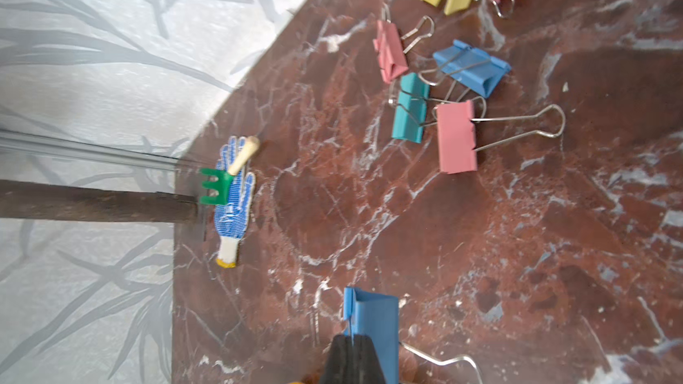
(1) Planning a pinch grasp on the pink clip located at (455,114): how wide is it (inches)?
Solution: 1 inch
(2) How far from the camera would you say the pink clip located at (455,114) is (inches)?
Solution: 8 inches
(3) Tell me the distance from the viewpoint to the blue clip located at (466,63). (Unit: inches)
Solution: 8 inches
